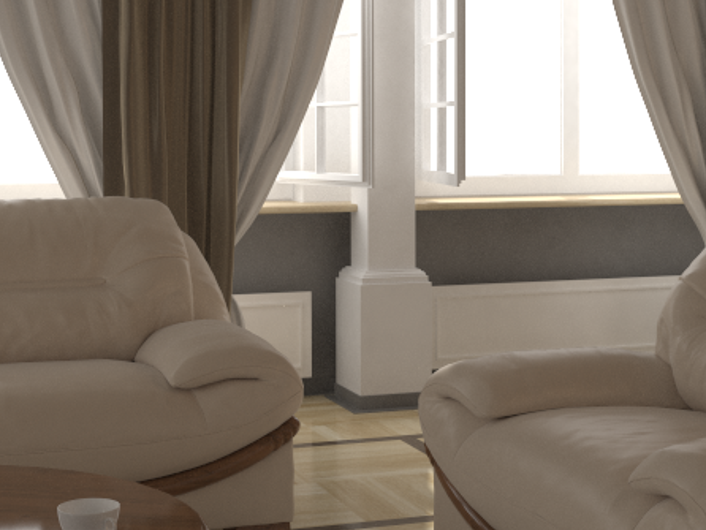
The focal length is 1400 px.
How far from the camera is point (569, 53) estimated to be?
6.27 metres

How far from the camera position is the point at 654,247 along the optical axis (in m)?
6.38

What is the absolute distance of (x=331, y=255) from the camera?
587 centimetres

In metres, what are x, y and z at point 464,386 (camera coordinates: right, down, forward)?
(0.26, 0.28, 3.27)

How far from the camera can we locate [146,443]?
3.51 m

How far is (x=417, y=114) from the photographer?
6.06 m

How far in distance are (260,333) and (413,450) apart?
106cm

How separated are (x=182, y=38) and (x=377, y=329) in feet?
4.69

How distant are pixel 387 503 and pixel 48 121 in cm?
172

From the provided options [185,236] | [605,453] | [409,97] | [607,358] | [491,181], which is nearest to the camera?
[605,453]

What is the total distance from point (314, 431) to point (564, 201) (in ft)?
5.08

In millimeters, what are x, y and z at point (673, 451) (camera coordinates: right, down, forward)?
(560, 325, 2483)

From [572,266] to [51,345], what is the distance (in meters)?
2.95

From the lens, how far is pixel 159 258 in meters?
4.09

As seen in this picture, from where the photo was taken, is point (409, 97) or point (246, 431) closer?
point (246, 431)

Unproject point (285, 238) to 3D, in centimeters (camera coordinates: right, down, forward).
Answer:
(-28, -11, 580)

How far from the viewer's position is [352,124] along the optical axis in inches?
223

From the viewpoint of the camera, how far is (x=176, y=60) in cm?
480

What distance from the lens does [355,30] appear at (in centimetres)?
532

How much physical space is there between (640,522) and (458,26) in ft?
10.3

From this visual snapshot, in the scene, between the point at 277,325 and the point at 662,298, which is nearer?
the point at 277,325

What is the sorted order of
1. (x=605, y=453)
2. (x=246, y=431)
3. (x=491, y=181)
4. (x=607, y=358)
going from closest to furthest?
(x=605, y=453) → (x=607, y=358) → (x=246, y=431) → (x=491, y=181)

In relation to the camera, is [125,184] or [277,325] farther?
[277,325]
